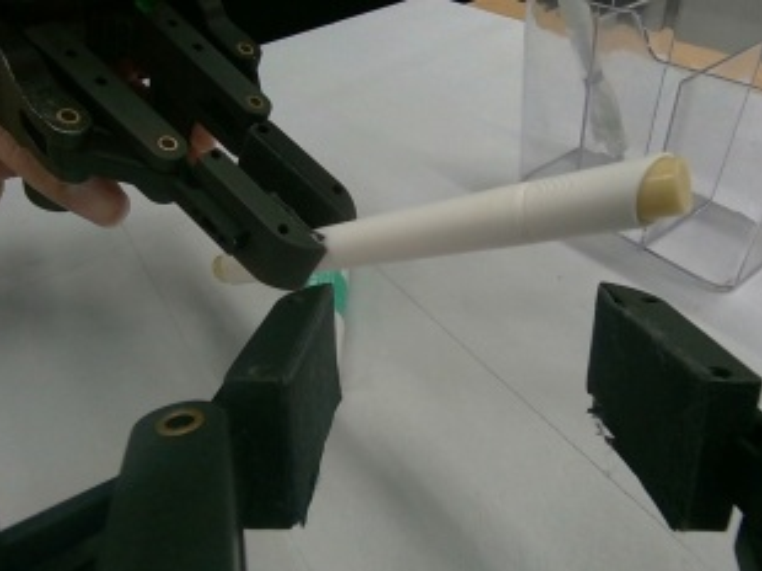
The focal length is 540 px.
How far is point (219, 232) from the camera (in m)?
0.141
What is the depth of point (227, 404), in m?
0.067
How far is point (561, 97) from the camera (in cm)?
24.9
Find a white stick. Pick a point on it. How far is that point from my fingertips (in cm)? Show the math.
Where the fingertips would meet: pixel (459, 325), depth ≈ 11.2 cm
White stick: pixel (487, 222), depth ≈ 11.7 cm
Forward = object depth - fingertip depth = 11.7 - 11.2 = 0.5 cm
Right of the fingertips ≈ 0.7 cm
Down from the fingertips ≈ -2.2 cm
Distance = √(forward² + right² + down²) = √(0.5² + 0.7² + (-2.2)²) = 2.4 cm
